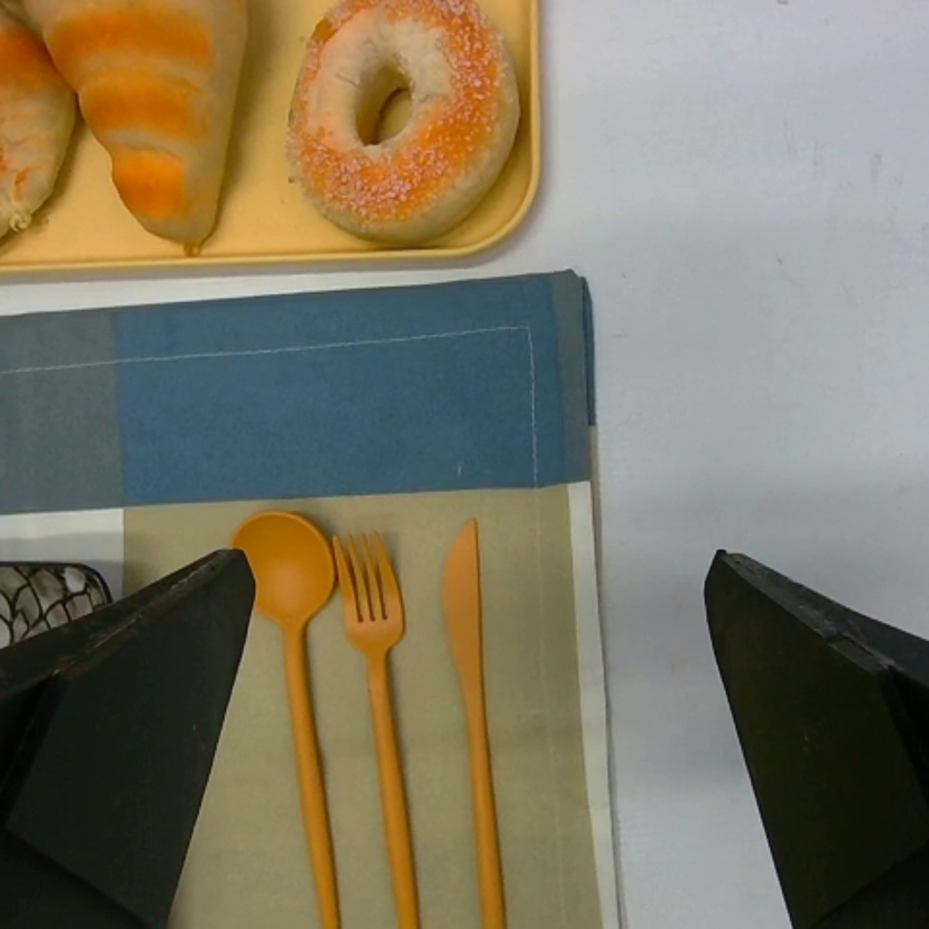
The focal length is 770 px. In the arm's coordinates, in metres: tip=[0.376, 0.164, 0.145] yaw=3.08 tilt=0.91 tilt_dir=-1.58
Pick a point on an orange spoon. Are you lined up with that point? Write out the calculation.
Orange spoon: pixel (289, 552)
Going straight down, the gripper lands at: (505, 537)
Gap right in the image ≈ -0.082 m
Gap up in the image ≈ -0.005 m
Image right, in the arm's axes = (cos(yaw), sin(yaw)) = (cos(3.08), sin(3.08)) = (-0.998, 0.062)
Image up, in the arm's axes = (-sin(yaw), cos(yaw)) = (-0.062, -0.998)
Move = gap right · image right + gap up · image up = -0.082 · (-0.998, 0.062) + (-0.005) · (-0.062, -0.998) = (0.082, 0.000) m
Target = tip + move = (0.376, 0.164) + (0.082, 0.000) = (0.458, 0.164) m
Length of the move = √(0.082² + 0.000²) = 0.082 m
Lined up (within 0.02 m)? 0.082 ≥ 0.02, so no
